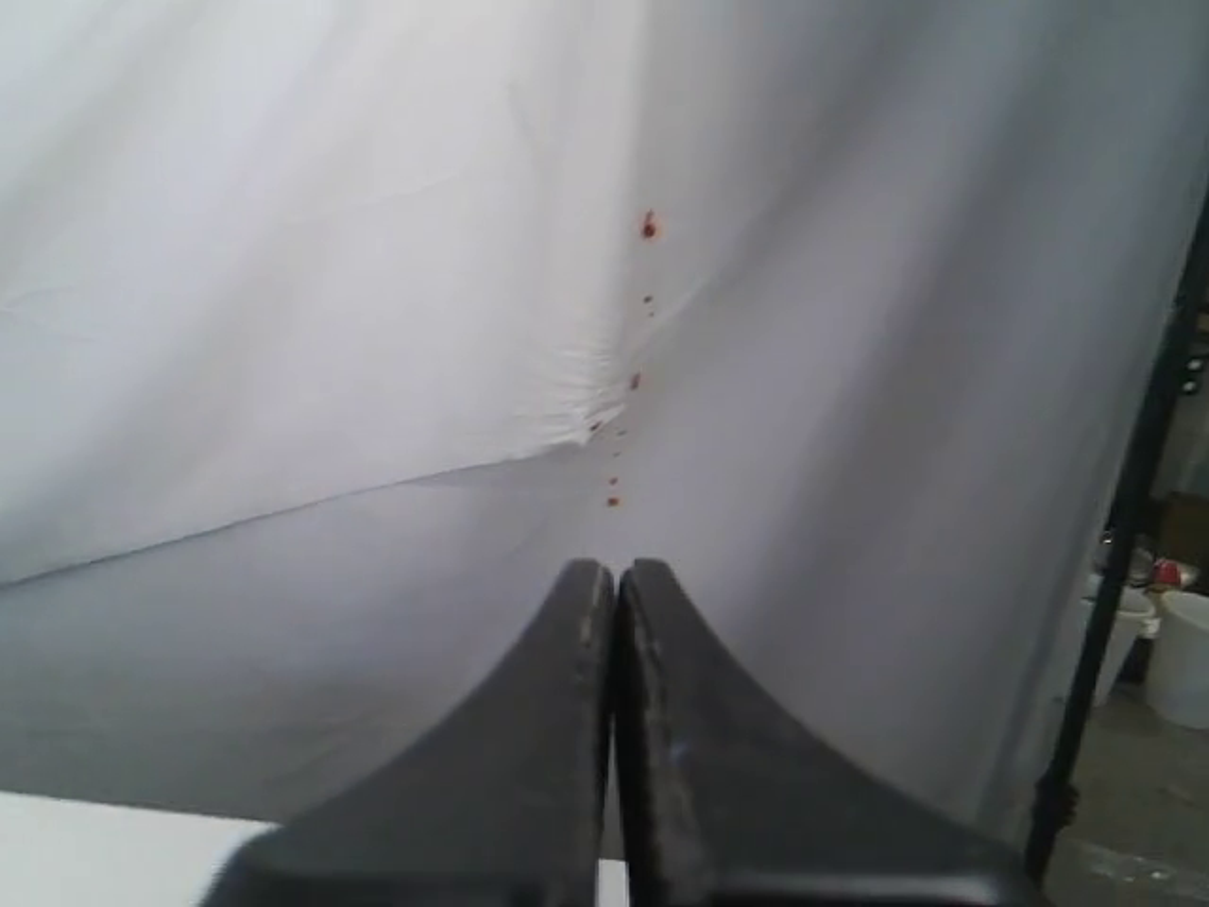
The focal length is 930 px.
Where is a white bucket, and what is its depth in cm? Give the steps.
Location: (1177, 679)
Edge pixels: (1177, 592), (1177, 722)
Size in the image = 722 − 592 = 130 px
Real size ≈ 41.0 cm
Depth = focal length × real size / size in the image = 930 × 41.0 / 130 = 293.3 cm
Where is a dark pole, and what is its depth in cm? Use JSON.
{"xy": [1055, 802], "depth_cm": 90.5}
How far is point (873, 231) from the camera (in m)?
0.836
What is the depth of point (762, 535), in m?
0.901
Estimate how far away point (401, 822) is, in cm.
5.9
